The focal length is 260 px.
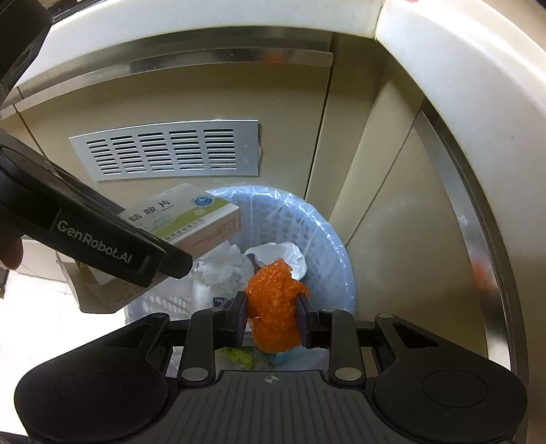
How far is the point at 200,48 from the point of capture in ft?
0.56

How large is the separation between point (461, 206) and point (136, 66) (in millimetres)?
251

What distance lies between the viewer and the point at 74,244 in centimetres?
7.5

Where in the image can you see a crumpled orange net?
[273,309]

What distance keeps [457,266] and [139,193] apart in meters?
0.35

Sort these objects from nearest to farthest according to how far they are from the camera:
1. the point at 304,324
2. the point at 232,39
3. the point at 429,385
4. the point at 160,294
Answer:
the point at 429,385 → the point at 304,324 → the point at 232,39 → the point at 160,294

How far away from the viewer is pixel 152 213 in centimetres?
18.4

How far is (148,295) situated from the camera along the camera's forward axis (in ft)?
0.87

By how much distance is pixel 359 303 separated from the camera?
24.2cm

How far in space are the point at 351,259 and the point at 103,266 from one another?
243 mm

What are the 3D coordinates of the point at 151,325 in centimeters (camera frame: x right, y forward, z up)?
(-4.1, 7.9, -3.5)

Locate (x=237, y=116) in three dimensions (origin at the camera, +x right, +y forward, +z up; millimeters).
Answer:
(-33, 231, 98)

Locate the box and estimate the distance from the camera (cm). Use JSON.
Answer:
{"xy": [188, 217], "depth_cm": 18.4}

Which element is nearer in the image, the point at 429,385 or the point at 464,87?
the point at 429,385

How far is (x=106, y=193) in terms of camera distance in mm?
322

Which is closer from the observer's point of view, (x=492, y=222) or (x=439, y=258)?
(x=492, y=222)

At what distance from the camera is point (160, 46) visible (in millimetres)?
162

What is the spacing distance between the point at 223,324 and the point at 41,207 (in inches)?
3.12

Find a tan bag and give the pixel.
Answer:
[97,294]

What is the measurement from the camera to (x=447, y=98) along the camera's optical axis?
8.4 cm
